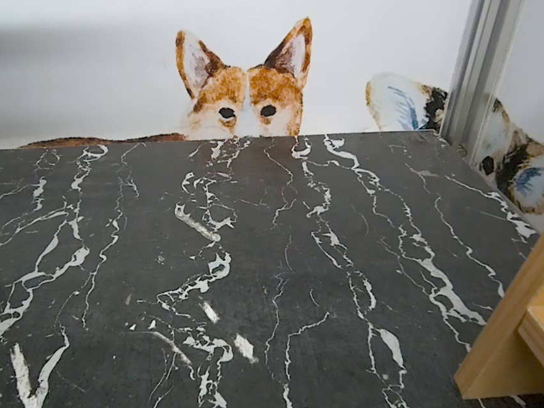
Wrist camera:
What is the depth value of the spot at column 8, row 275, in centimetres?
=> Looks like 29.4 centimetres.
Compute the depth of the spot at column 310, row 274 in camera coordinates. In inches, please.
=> It's 11.9 inches away.
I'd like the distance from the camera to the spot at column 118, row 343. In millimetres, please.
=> About 249 millimetres.
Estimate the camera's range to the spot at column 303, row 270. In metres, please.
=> Somewhere near 0.305 metres.
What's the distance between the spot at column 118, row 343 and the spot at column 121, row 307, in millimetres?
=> I get 28 millimetres.
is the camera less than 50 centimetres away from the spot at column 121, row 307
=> yes
